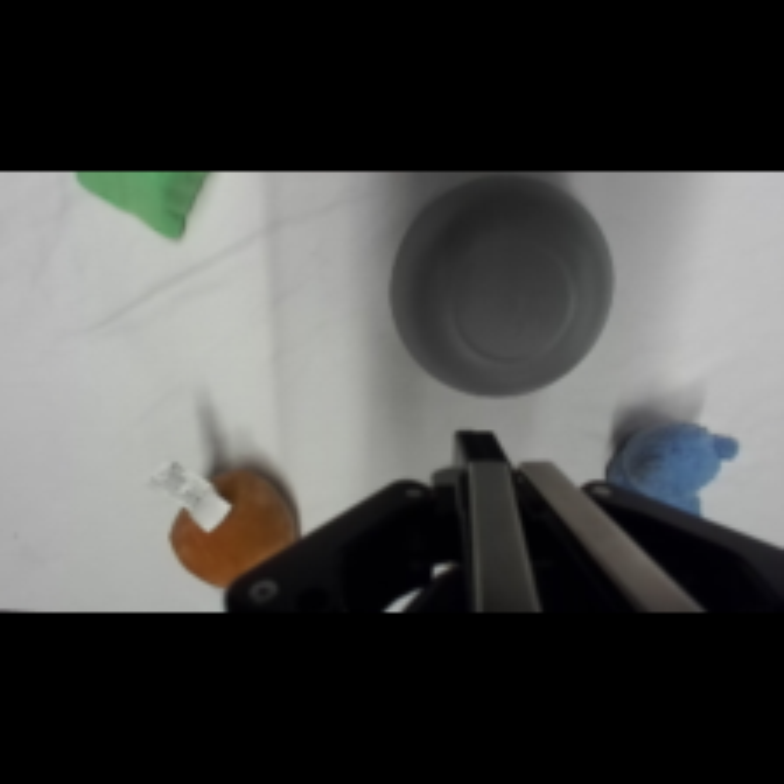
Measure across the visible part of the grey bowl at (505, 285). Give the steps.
True size ≈ 16.0 cm
Edges: (390, 288), (610, 288)
Apparent size = 610 − 390 = 220 px
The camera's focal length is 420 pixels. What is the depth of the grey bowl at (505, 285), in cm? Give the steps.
Distance from the camera = focal length × true size / apparent size = 420 × 16.0 / 220 = 30.5 cm
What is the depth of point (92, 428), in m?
0.402
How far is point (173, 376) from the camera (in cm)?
38.2
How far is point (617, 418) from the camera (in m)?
0.379
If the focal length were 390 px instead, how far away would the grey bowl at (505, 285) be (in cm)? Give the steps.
Distance from the camera = focal length × true size / apparent size = 390 × 16.0 / 220 = 28.4 cm
